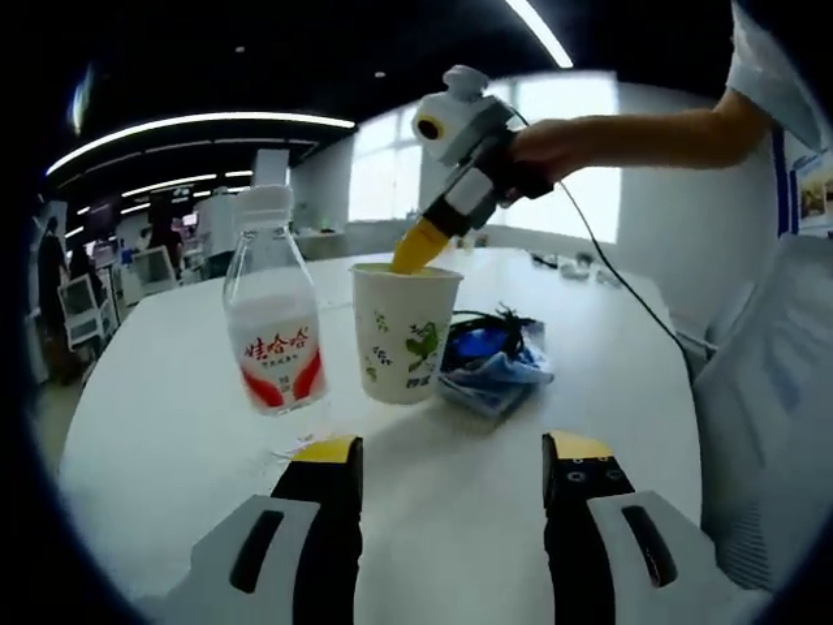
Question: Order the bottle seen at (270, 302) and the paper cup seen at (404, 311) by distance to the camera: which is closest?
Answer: bottle

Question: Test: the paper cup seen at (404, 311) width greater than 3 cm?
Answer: yes

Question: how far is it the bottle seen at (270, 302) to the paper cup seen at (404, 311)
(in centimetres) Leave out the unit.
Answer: 7.4

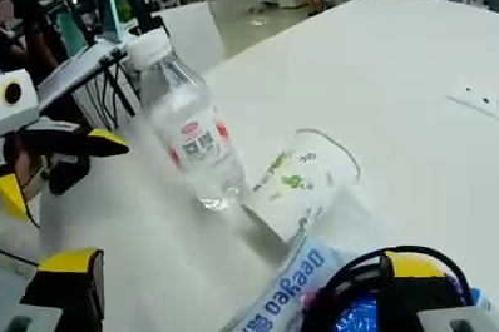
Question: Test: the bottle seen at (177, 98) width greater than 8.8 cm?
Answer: no

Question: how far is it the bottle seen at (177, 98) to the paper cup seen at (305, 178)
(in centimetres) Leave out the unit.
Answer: 10.9

